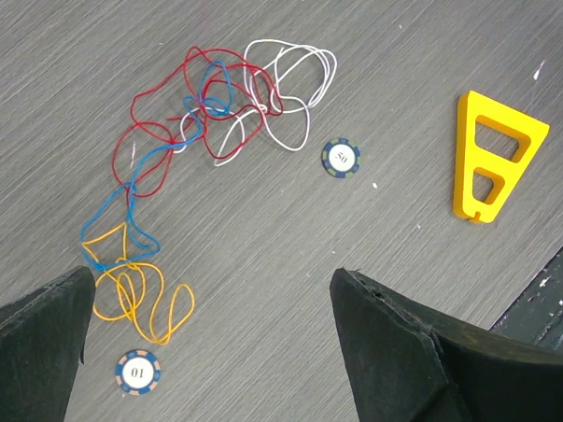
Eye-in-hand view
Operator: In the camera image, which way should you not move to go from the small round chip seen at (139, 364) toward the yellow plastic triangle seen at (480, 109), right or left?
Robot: left
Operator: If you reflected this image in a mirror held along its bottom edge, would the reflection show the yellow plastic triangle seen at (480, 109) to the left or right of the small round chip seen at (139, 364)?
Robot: right
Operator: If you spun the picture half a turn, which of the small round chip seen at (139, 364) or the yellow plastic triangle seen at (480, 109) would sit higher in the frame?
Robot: the small round chip
